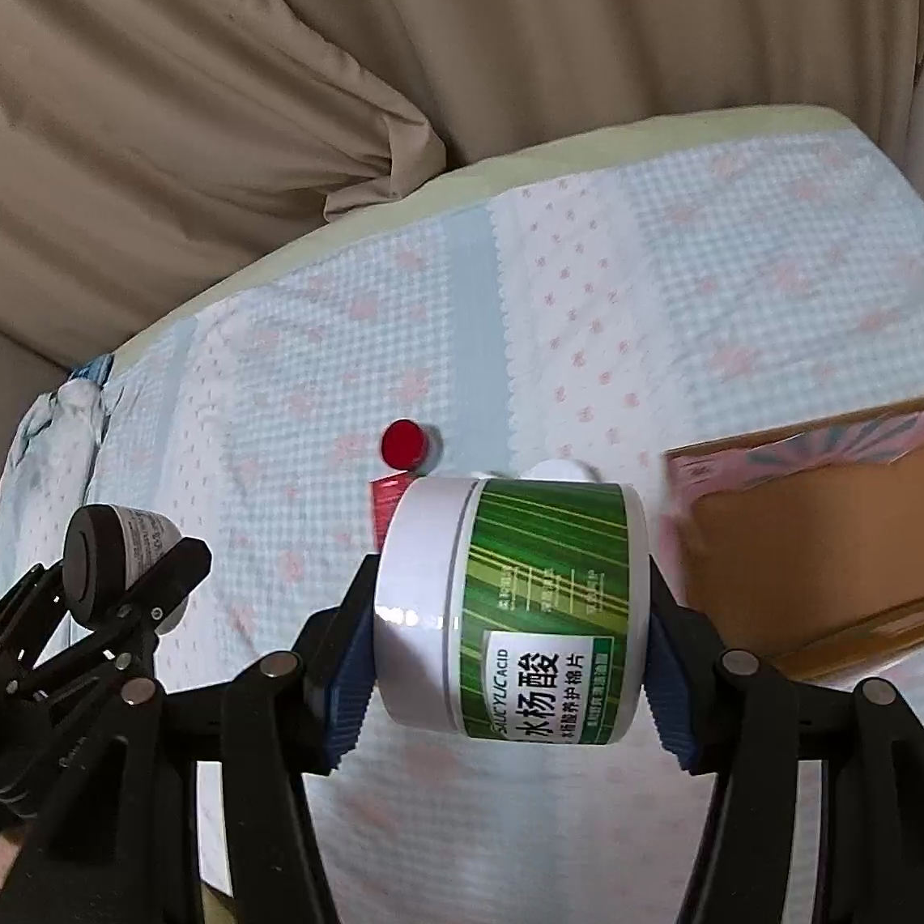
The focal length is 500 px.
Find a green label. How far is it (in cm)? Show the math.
Position in the image: (546, 580)
Edges: (463, 608), (629, 615)
Size in pixels = √((629 - 463)² + (615 - 608)²) = 166 px
Real size ≈ 3.1 cm
Distance from the camera = focal length · real size / size in pixels = 500 · 3.1 / 166 = 9.3 cm
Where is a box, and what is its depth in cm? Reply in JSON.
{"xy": [852, 539], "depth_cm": 33.8}
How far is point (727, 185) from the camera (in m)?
0.507
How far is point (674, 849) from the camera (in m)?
0.293
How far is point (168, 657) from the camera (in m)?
0.531
